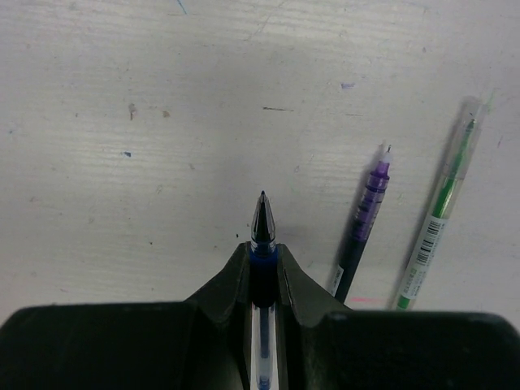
Based on the photo, the length of the small translucent pen cap at <466, 133> is estimated at 36 mm.
A straight line from the blue pen at <262, 252> to the small translucent pen cap at <466, 133> would be 103 mm long.
From the viewpoint of this photo, the small translucent pen cap at <466, 133> is 139 mm away.
The blue pen at <262, 252> appears at a camera distance of 126 mm.
